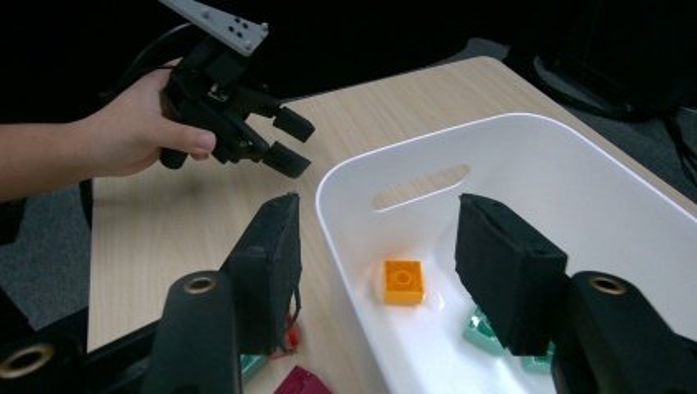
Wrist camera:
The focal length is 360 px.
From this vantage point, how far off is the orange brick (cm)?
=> 30.0 cm
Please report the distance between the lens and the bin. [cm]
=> 24.6 cm
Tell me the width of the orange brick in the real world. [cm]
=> 3.3 cm
